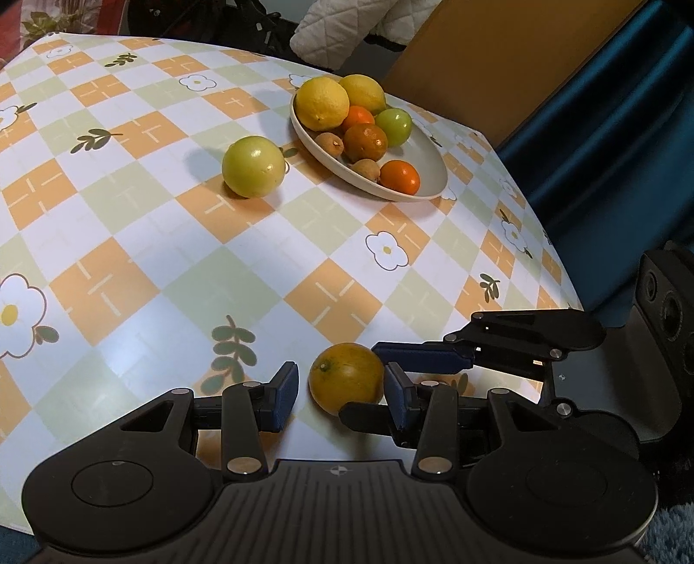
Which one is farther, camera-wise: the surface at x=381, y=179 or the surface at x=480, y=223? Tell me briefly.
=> The surface at x=480, y=223 is the farther one.
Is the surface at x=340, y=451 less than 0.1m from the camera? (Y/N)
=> N
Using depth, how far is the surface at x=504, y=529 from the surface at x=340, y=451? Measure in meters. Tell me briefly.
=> Around 0.158m.
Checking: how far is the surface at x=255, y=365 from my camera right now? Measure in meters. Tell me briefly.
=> Around 0.185m.
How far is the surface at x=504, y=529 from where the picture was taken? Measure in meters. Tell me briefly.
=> Close to 0.037m.
